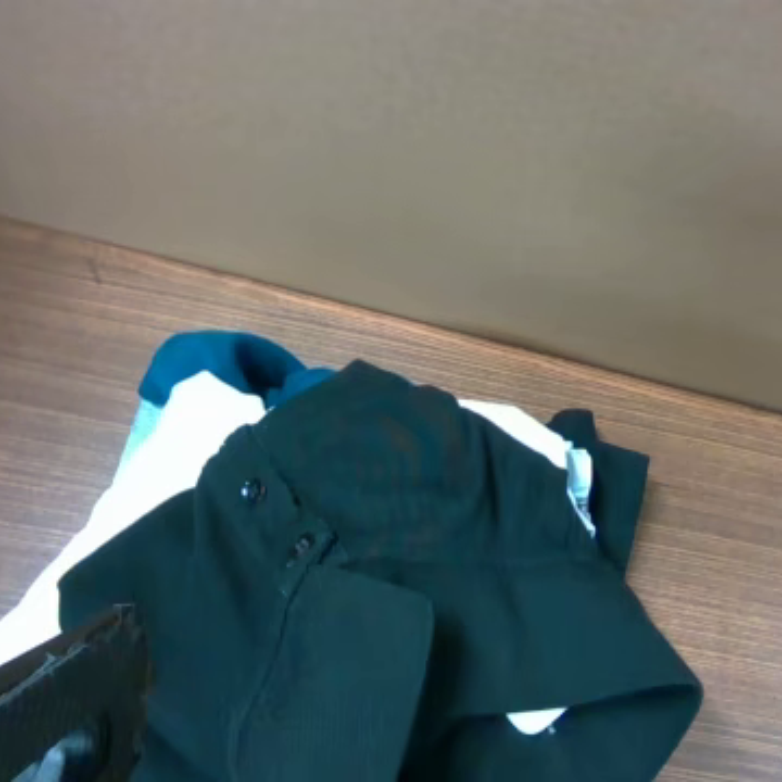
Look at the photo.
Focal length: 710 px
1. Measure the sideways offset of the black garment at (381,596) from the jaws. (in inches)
1.6 left
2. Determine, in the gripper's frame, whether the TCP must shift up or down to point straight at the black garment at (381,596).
down
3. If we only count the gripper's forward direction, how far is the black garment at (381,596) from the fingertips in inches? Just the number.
4.8
